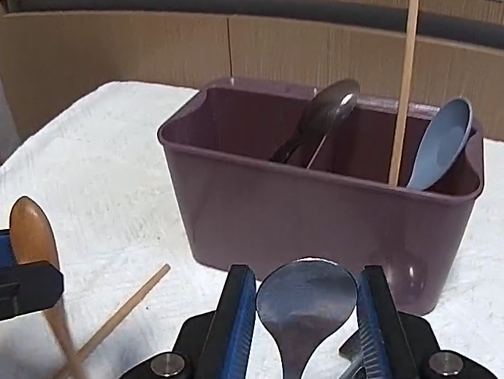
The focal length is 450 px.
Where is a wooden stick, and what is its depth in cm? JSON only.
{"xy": [411, 33], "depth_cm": 27.1}
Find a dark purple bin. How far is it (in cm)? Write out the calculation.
Pixel: (253, 211)
Edges: (165, 152), (467, 221)
Apparent size = √((467 − 165)² + (221 − 152)²) = 310 px
True size ≈ 17.5 cm
Depth = focal length × true size ÷ apparent size = 450 × 17.5 ÷ 310 = 25.4 cm
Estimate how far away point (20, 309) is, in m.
0.132
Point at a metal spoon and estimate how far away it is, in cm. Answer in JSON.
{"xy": [306, 300], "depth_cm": 13.0}
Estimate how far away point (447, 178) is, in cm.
26.8
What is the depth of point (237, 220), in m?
0.273
